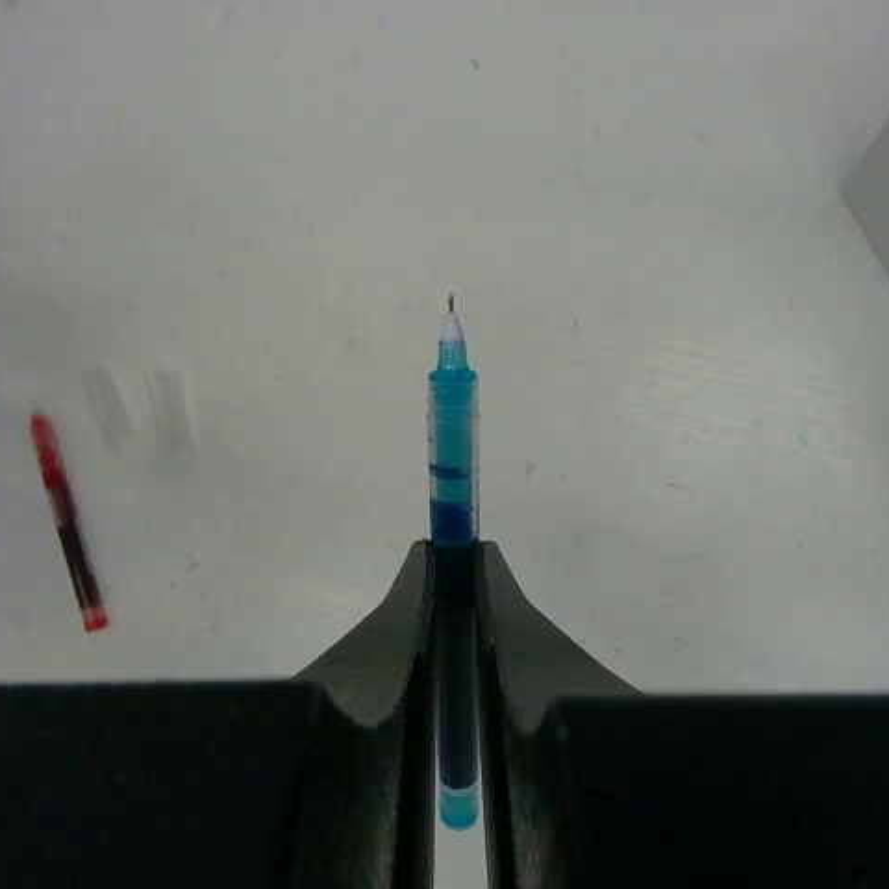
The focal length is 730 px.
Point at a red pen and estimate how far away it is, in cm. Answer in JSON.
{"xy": [50, 462], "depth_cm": 36.8}
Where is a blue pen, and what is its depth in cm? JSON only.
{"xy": [454, 380], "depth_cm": 12.8}
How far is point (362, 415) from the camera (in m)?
0.336
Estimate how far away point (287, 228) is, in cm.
34.7
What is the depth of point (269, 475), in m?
0.345
